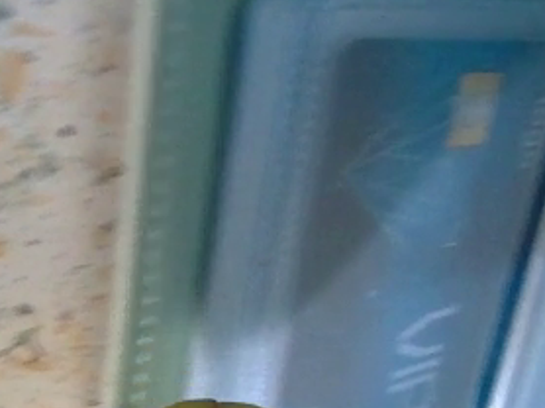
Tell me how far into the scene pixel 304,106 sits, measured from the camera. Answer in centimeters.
From the lens, pixel 304,106 is about 8.6 centimeters away.

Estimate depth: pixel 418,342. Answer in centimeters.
The range from the camera to pixel 418,342 is 11.4 centimeters.

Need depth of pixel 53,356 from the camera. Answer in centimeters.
The range from the camera to pixel 53,356 is 9.6 centimeters.

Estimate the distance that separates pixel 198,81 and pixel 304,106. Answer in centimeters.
A straight line from pixel 198,81 to pixel 304,106 would be 1.2 centimeters long.

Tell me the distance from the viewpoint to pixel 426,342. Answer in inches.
The camera is separated from pixel 426,342 by 4.5 inches.

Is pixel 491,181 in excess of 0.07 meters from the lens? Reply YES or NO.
YES

